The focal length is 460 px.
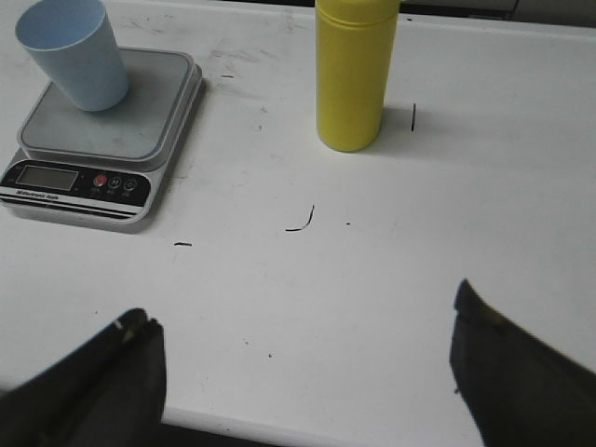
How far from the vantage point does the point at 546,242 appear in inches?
15.80

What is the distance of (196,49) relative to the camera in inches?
21.62

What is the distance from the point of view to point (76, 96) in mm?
425

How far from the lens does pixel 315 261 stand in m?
0.402

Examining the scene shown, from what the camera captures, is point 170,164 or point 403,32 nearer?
point 170,164

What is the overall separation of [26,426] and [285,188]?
0.381 meters

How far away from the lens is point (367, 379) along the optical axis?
348 mm

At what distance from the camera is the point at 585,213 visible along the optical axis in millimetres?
414

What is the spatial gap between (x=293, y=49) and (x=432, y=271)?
1.015 ft

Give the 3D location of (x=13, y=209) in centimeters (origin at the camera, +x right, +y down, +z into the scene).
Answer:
(-26.8, -0.3, 44.0)

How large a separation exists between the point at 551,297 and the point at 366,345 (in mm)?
156

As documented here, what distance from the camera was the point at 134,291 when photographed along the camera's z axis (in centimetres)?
39.3

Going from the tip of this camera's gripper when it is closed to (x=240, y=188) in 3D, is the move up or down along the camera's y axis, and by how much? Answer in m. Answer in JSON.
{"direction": "up", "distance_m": 0.055}

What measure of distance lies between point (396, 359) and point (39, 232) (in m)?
0.335

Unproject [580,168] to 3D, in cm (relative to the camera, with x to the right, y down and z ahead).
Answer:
(27.2, -4.2, 44.0)

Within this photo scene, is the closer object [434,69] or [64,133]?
[64,133]

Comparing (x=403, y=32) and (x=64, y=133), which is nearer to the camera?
(x=64, y=133)

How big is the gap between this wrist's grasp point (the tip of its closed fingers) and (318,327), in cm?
26.2

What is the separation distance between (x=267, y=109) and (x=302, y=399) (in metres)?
0.296

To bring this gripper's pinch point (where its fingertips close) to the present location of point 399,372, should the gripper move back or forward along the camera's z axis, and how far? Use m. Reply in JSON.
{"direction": "forward", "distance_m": 0.234}

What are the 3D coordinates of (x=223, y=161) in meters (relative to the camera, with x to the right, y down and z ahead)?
(-0.073, -0.051, 0.462)

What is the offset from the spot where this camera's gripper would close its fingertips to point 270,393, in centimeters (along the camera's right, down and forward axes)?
(-2.1, 10.4, 22.9)

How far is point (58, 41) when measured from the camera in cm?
41.8

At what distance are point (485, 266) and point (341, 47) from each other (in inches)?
8.55

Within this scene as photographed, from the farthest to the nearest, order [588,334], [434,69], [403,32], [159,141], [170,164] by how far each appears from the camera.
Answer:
1. [403,32]
2. [434,69]
3. [170,164]
4. [159,141]
5. [588,334]

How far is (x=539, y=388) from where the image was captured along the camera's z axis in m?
0.077

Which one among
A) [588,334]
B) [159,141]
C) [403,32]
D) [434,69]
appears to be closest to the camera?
[588,334]
